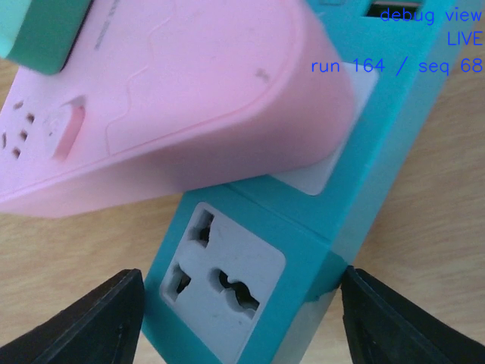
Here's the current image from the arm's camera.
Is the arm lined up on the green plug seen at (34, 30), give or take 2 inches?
No
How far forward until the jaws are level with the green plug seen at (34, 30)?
0.4 inches
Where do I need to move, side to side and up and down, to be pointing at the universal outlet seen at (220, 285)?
0.3 inches left, then 0.3 inches up
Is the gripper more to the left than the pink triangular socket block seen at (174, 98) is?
No
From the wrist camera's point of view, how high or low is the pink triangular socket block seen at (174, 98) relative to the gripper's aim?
2.4 inches up
